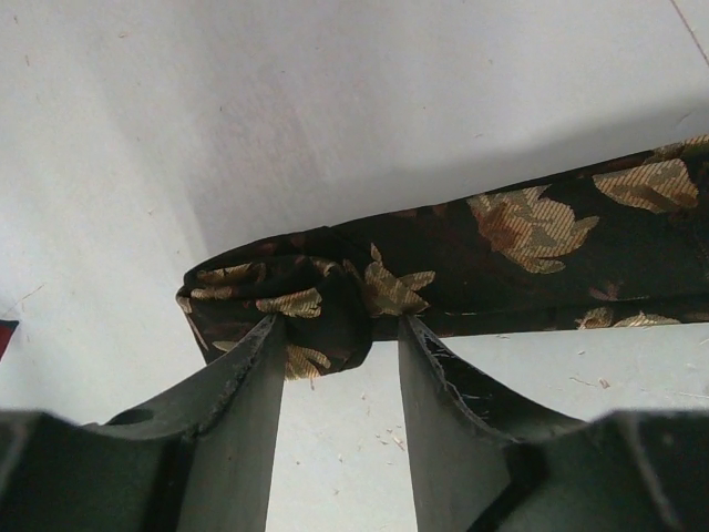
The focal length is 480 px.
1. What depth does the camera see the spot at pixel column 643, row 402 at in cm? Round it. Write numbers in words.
fourteen centimetres
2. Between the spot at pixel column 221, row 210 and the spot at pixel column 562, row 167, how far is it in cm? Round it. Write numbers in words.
twelve centimetres
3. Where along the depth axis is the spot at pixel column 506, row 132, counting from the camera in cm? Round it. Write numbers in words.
thirteen centimetres
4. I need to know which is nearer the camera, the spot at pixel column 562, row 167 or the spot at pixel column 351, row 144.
the spot at pixel column 562, row 167
